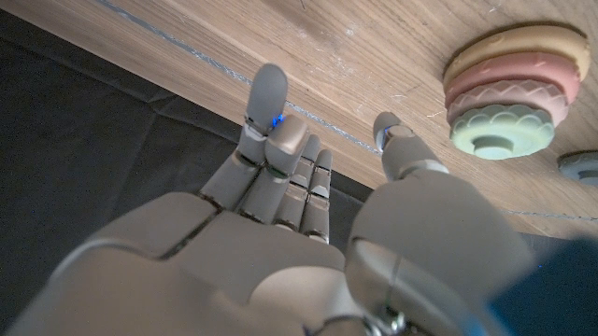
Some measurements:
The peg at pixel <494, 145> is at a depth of 16.8 cm.
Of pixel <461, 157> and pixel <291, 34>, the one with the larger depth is pixel <461, 157>.
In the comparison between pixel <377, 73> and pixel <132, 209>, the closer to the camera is pixel <377, 73>.
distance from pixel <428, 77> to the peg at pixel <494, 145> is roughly 9.7 cm
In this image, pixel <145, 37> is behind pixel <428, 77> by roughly 11.6 cm.
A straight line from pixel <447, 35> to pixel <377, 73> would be 7.5 cm long.
